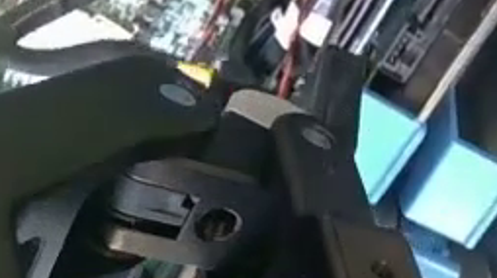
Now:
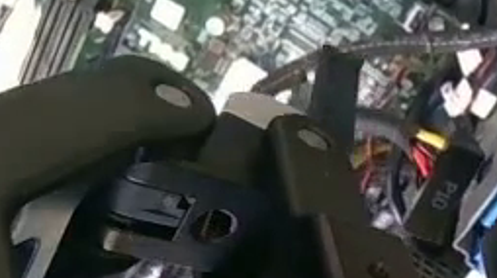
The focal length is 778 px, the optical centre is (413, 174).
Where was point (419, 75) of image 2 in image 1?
[252, 2]
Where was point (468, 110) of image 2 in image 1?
[299, 38]
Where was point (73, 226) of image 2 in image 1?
on the gripper
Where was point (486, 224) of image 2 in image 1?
hidden
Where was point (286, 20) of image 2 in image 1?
out of view
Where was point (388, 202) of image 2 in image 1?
hidden
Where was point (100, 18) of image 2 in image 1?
out of view
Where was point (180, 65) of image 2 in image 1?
out of view
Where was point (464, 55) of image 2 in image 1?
out of view
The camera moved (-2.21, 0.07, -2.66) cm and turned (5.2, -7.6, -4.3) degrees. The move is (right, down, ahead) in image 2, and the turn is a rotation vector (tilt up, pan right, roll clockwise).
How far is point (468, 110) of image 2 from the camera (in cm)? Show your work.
In image 1: (299, 38)
Lens distortion: small
Without the rotation = (299, 38) rotated by (-5.2, 7.6, 4.3) degrees = (411, 107)
Disparity in x = 411 - 468 = -57 px
Pixels from centre = 411 - 413 = -2 px
Depth = (focal length * move right - pixels from centre * move ahead) / disparity = (778 * (-2.21) - (-2) * (-2.66)) / (-57) = (-1719.38 - 5.32) / (-57) = -1724.7 / (-57) = 30.3 cm
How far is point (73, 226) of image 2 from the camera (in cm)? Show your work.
In image 1: it moves with the camera, so can't triangulate
Depth by eye: about 10.1 cm
